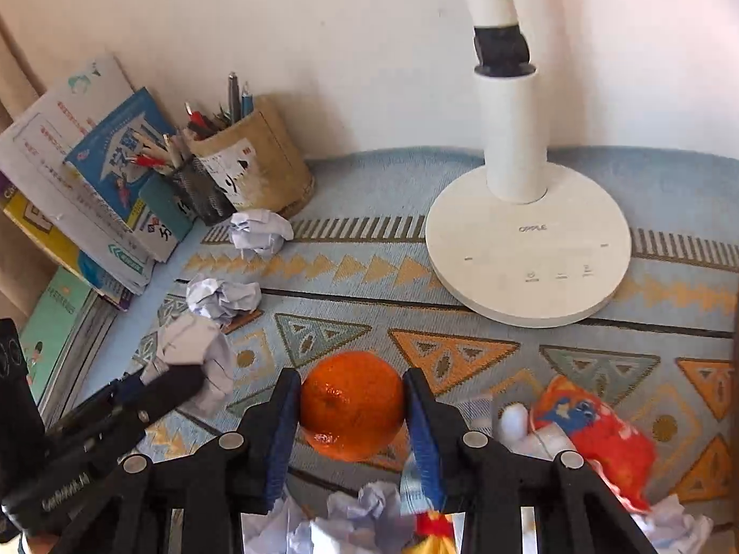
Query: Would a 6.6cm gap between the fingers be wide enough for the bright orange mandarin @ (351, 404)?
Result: yes
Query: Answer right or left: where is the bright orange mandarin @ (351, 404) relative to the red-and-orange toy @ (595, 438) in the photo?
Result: left
